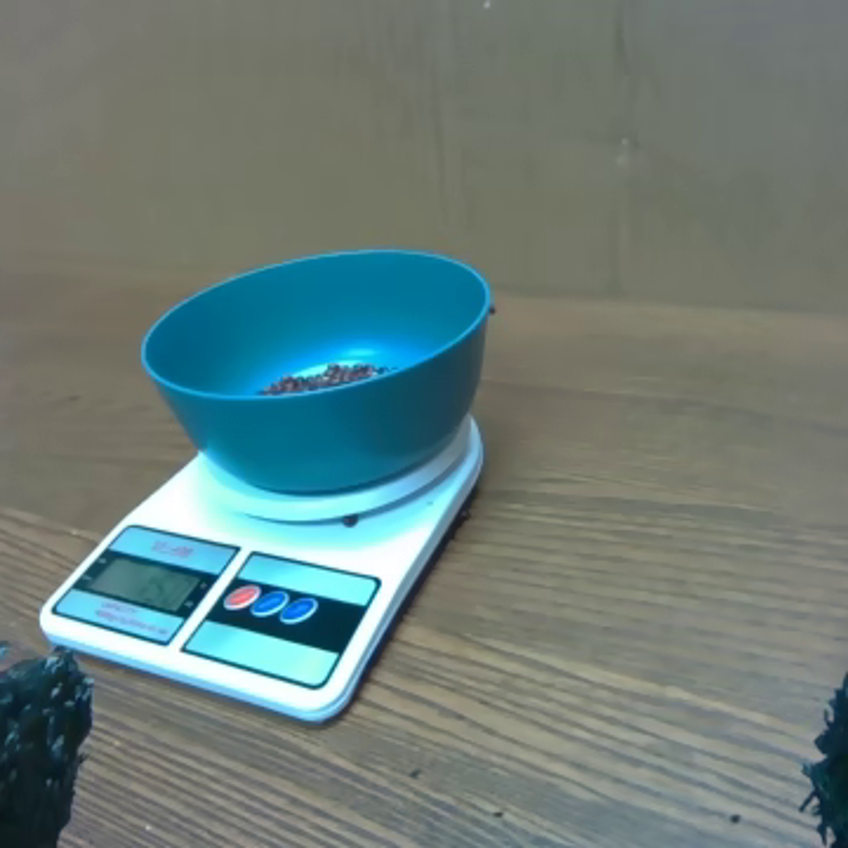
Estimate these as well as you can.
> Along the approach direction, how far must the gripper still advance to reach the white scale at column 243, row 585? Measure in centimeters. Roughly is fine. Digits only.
20
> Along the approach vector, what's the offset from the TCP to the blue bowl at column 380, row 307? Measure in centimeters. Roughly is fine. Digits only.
36
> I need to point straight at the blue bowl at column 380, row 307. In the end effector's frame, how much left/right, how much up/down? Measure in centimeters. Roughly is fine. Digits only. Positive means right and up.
[-5, -5]
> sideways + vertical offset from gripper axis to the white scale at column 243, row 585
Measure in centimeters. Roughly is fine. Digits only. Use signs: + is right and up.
[-10, -13]
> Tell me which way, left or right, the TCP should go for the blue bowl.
left
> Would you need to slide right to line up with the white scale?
no
